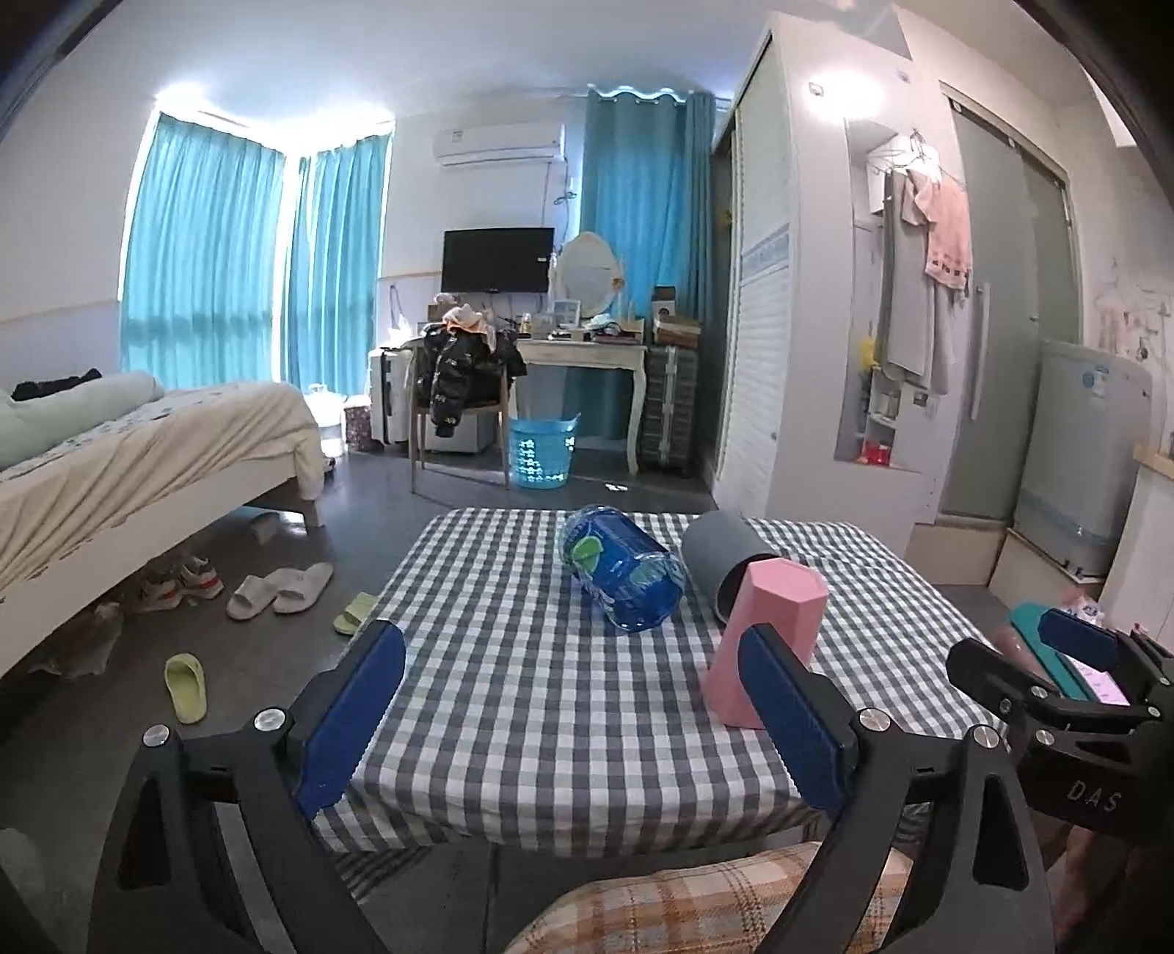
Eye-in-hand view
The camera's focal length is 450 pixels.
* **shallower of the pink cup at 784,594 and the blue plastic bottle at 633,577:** pink cup
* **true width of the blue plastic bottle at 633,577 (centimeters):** 6.3
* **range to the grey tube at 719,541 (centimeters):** 35.8
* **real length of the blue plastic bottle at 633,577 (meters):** 0.118
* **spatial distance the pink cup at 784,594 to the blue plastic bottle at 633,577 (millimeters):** 120
